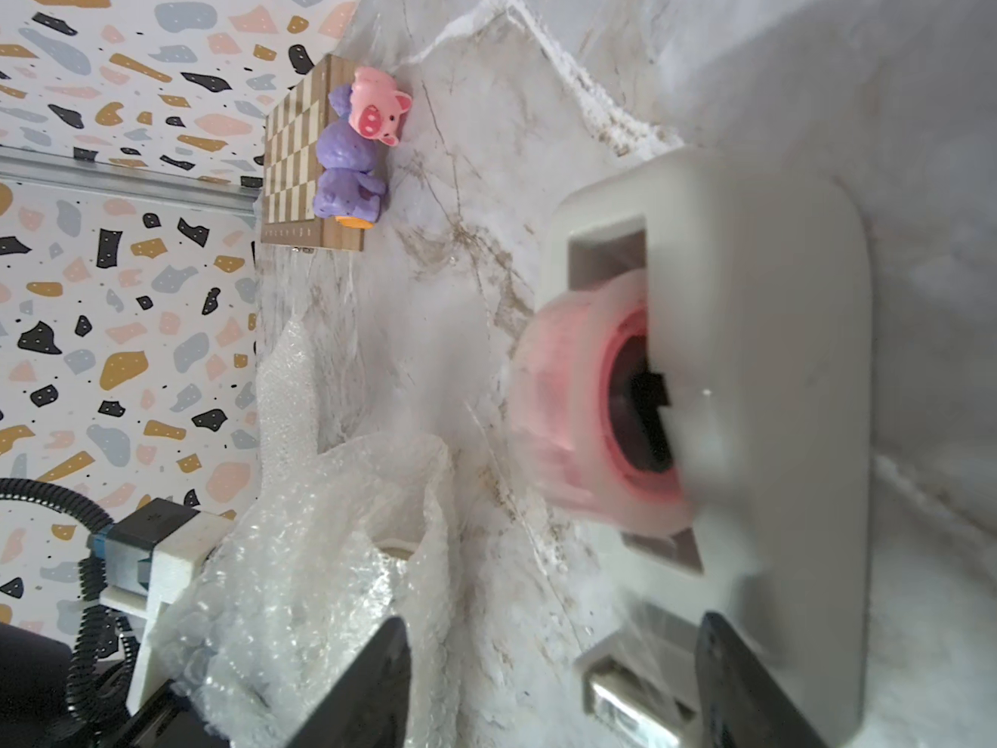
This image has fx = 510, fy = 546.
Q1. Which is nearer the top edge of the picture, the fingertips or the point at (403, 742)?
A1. the fingertips

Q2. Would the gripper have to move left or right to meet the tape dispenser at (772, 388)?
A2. right

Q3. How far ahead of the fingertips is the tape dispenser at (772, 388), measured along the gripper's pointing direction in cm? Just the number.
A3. 1.4

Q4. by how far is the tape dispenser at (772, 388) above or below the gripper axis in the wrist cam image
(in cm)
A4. 4.4 up

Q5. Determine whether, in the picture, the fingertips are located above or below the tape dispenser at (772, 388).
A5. below

